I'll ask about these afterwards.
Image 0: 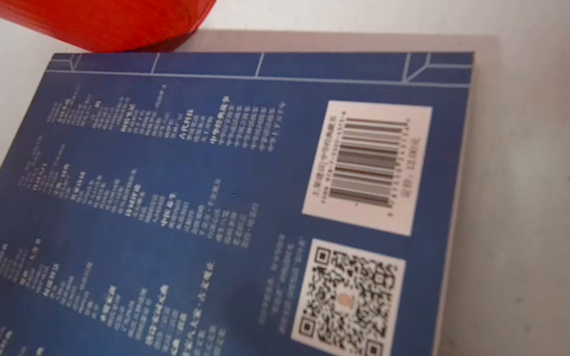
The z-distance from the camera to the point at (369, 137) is 11 cm.
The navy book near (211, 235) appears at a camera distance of 12 cm.
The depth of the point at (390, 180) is 11 cm.
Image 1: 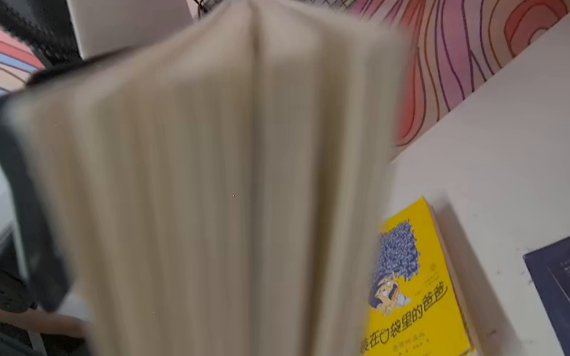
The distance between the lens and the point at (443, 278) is 46 cm.
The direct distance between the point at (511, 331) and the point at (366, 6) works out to 46 cm.
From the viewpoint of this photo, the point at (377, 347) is 48 cm away.
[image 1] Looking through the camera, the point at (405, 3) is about 65 cm away.
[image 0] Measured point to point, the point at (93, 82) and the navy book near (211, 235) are 9 cm apart.
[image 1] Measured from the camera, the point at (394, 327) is 48 cm away.
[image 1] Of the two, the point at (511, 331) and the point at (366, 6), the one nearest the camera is the point at (511, 331).
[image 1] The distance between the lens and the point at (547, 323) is 41 cm.
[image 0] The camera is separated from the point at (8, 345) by 15 cm.
